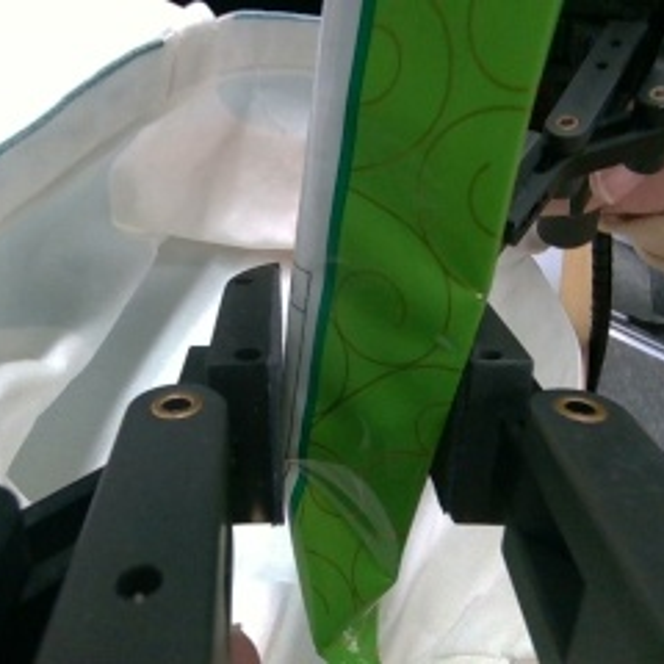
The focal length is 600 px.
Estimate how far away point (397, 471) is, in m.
0.09
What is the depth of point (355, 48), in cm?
6.8
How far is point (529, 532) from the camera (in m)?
0.08
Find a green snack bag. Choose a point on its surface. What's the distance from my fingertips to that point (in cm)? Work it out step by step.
Where the fingertips would meet: at (330, 305), depth ≈ 10.8 cm
Green snack bag: at (427, 70), depth ≈ 6.7 cm
Forward = object depth − fingertip depth = 6.7 − 10.8 = -4.1 cm
Right of the fingertips ≈ 0.9 cm
Down from the fingertips ≈ -2.5 cm
Straight-line distance = √(forward² + right² + down²) = √((-4.1)² + 0.9² + (-2.5)²) = 4.9 cm
